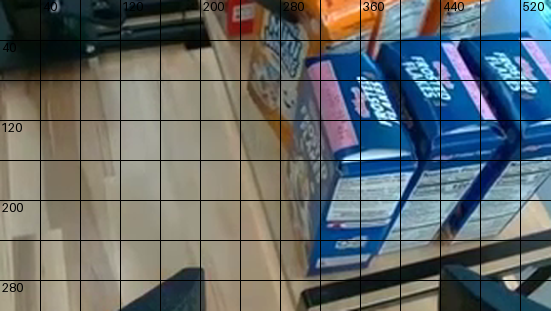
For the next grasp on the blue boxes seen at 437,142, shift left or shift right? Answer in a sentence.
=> In this image, the blue boxes seen at 437,142 sits on the gripper's right.
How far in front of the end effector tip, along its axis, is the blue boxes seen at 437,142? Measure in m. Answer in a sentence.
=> The approach-axis offset between the TCP and the blue boxes seen at 437,142 is 0.162 m.
